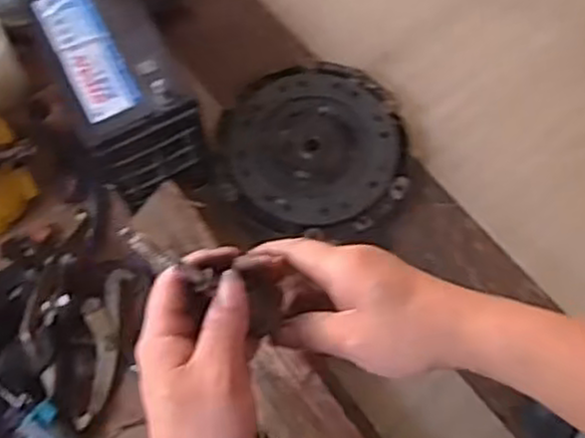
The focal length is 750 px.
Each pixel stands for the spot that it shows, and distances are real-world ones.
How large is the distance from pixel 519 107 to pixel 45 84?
0.650 metres

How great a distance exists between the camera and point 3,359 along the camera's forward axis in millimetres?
836

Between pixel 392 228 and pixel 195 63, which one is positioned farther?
pixel 195 63

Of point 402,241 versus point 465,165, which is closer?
point 402,241

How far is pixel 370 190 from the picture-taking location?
3.043ft

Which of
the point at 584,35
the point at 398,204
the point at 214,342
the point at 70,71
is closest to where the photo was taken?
the point at 214,342

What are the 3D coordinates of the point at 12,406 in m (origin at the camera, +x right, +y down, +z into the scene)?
(-0.314, 0.210, 0.833)

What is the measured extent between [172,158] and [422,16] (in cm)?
43.5

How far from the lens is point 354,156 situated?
37.30 inches

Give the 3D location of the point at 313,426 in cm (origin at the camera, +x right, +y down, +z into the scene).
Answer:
(2.2, 22.2, 79.8)

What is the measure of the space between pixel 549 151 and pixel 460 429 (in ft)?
1.332

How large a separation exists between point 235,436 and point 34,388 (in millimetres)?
544

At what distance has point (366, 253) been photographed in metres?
0.441

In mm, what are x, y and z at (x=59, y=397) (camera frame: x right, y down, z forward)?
(-263, 201, 838)

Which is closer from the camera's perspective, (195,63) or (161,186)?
(161,186)

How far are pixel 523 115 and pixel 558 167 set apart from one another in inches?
3.33

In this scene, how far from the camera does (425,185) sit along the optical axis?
955 millimetres

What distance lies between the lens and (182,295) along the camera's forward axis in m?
0.416

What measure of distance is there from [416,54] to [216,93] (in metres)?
0.293

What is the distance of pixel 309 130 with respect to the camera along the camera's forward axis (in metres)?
0.956

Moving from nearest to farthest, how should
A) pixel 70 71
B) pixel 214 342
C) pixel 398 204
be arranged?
pixel 214 342
pixel 70 71
pixel 398 204

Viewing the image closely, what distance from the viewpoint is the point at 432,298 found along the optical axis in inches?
16.33

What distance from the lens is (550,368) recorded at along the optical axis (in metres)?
0.388
